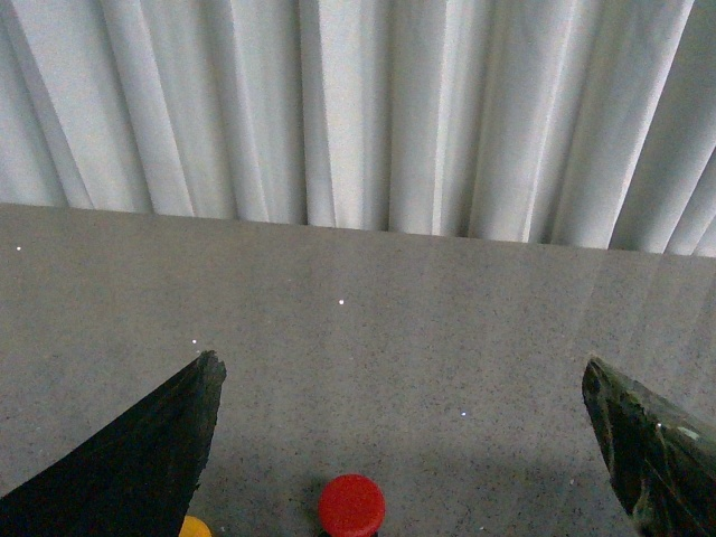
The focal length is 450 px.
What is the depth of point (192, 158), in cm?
65.7
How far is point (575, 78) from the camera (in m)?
0.556
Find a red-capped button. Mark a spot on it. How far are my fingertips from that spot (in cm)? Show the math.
Where the fingertips would meet: pixel (396, 369), depth: about 10.2 cm
Red-capped button: pixel (352, 507), depth: about 25.0 cm
Ahead = object depth - fingertip depth = 25.0 - 10.2 = 14.8 cm
Right of the fingertips: about -1.1 cm
Down from the fingertips: about 10.9 cm
Distance = sqrt(ahead^2 + right^2 + down^2) = sqrt(14.8^2 + (-1.1)^2 + 10.9^2) = 18.4 cm
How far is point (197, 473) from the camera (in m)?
0.090
